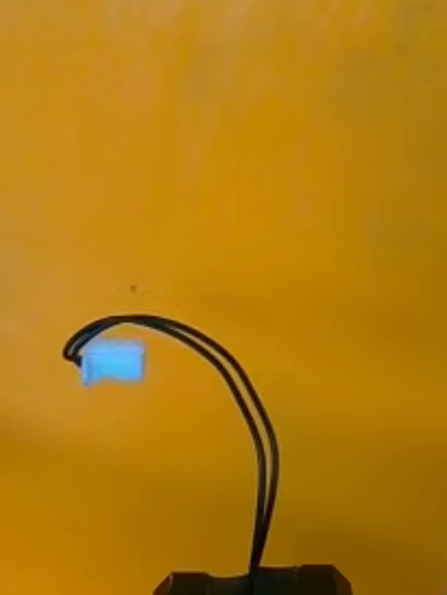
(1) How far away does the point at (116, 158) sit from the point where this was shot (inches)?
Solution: About 6.2 inches.
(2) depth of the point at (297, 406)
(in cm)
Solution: About 17.2 centimeters.
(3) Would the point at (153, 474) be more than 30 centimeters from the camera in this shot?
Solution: No.
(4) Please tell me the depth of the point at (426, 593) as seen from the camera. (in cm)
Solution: About 18.4 centimeters.
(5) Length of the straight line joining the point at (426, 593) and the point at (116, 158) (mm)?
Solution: About 110 millimeters.
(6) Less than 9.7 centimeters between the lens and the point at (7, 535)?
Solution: No.
